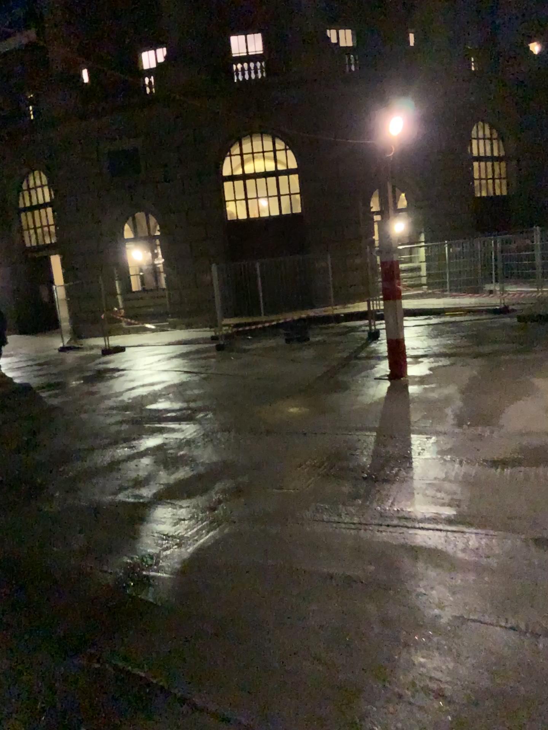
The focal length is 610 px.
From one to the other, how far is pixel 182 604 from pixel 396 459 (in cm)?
218

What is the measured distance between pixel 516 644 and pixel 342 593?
732mm

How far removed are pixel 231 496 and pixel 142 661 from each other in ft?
5.70

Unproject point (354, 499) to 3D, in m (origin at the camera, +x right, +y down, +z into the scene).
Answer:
(0.50, 0.87, 3.73)

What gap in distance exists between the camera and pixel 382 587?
104 inches

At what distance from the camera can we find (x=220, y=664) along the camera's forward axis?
7.23ft

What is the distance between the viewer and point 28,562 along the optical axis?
3131 millimetres

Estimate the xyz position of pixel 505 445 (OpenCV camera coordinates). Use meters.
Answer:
(1.69, 0.64, 4.43)

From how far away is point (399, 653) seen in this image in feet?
7.15

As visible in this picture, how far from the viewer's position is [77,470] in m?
4.71

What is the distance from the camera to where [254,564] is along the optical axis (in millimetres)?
2992

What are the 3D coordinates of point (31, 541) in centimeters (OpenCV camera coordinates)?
(-133, 102, 336)

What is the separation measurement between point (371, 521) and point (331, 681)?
1379 mm

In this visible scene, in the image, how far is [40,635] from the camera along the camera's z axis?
99.3 inches

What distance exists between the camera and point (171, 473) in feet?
14.9

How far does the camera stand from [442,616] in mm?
2391
